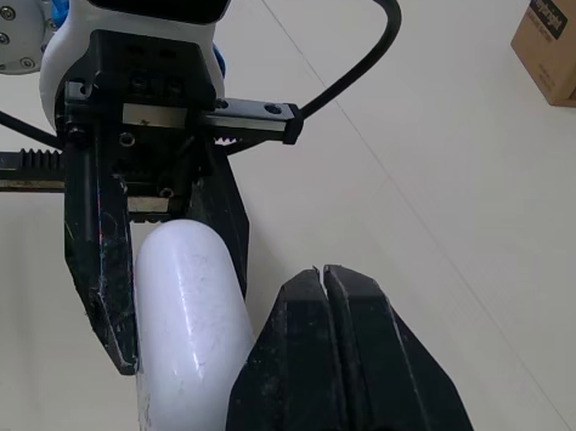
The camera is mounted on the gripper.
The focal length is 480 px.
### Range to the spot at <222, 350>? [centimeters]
7.9 centimeters from the camera.

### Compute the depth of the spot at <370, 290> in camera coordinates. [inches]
I'd estimate 3.0 inches.

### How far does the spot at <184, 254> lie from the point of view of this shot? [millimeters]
It's 100 millimeters away.

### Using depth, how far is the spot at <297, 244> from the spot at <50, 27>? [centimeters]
Roughly 20.2 centimeters.

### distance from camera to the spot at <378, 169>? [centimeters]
Estimated at 41.5 centimeters.

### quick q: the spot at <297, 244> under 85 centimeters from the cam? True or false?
true

